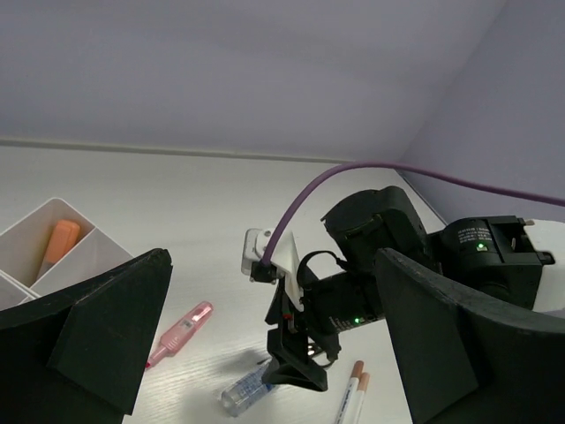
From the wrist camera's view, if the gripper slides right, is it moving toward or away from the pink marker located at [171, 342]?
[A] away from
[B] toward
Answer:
[A] away from
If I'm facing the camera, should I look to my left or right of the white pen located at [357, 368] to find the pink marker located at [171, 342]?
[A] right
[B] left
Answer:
[A] right
